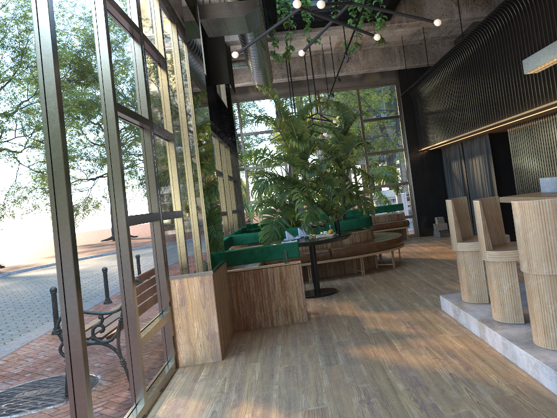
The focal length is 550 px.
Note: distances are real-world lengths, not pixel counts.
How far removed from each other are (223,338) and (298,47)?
25.6ft

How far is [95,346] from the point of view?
11.0 ft

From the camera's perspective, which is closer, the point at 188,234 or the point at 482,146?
the point at 188,234

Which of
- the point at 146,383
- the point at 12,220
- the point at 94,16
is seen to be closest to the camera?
the point at 12,220

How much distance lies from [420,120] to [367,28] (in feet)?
13.3

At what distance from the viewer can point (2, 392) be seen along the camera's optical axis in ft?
7.66

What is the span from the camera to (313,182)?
31.2ft

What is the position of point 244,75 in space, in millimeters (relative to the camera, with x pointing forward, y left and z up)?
(12275, 755, 2988)

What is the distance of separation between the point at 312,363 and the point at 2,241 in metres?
2.75

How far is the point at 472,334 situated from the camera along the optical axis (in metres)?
4.59

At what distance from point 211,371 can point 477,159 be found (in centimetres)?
734

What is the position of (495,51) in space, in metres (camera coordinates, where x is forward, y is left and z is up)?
(7.59, -3.15, 2.28)

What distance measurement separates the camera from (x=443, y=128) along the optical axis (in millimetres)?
10731

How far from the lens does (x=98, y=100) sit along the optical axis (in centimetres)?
379

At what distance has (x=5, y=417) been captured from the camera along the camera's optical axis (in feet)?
7.68

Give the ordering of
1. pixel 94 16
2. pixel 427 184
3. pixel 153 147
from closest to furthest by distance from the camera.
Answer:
1. pixel 94 16
2. pixel 153 147
3. pixel 427 184

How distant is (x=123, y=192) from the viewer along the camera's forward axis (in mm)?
3940

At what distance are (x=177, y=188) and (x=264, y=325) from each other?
1.88 m

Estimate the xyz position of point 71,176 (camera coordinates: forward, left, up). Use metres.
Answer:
(3.22, 1.15, 0.19)

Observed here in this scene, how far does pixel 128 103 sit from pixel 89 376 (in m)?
2.27

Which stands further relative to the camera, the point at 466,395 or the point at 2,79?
the point at 466,395

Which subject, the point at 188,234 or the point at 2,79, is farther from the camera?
the point at 188,234

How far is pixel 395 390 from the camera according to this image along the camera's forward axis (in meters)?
3.64
